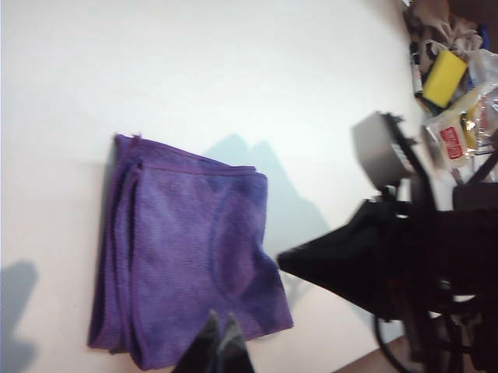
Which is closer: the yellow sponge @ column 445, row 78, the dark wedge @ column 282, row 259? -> dark wedge
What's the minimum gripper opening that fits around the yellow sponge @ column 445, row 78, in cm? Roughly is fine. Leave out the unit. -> 7
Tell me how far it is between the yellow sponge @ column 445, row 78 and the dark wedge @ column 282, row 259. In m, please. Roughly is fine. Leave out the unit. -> 0.71
